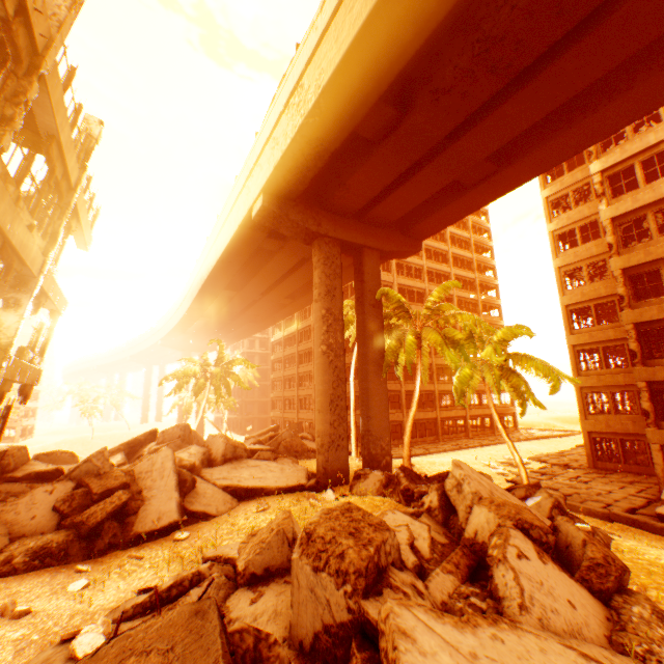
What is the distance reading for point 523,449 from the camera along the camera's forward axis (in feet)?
98.8

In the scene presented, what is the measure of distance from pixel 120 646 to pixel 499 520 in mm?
6609

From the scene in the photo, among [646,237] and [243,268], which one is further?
[243,268]

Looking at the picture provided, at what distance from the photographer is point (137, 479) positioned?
12117 mm

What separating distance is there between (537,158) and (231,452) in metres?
20.8

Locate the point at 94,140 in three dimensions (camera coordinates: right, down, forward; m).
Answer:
(-8.28, -6.69, 11.60)

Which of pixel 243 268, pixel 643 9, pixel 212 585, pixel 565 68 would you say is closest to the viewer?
pixel 212 585

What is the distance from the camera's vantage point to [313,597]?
444 cm

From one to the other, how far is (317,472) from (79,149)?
53.8ft

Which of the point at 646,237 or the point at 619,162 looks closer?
the point at 619,162

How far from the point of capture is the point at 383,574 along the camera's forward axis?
179 inches

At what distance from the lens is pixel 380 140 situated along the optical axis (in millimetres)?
14406

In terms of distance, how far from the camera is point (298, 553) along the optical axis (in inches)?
188

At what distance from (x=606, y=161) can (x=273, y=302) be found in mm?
28748

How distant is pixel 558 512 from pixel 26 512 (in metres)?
15.9

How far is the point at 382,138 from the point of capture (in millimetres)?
14297

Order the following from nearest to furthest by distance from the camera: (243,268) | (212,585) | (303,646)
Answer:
(303,646) → (212,585) → (243,268)

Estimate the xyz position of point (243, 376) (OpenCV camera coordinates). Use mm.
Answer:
(-14912, 7413, 55812)

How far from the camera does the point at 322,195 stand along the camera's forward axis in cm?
1877

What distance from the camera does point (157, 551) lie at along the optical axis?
991 cm

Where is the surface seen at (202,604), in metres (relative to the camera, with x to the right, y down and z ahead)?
(-1.27, 2.67, 3.26)

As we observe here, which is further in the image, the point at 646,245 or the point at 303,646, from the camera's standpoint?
the point at 646,245

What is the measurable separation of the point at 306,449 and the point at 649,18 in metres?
25.7
